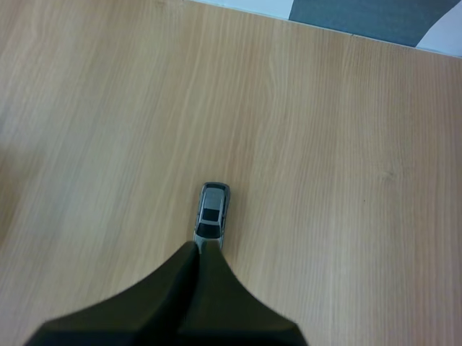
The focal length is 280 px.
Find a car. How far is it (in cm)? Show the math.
Location: (214, 200)
Opposite edges: (197, 214), (225, 219)
Size in pixels = sqrt((225 - 197)^2 + (219 - 214)^2) = 28 px
Actual size ≈ 2.5 cm
Distance = focal length * actual size / size in pixels = 280 * 2.5 / 28 = 25.0 cm
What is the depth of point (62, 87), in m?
0.275
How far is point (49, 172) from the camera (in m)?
0.255
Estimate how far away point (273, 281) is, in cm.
25.2
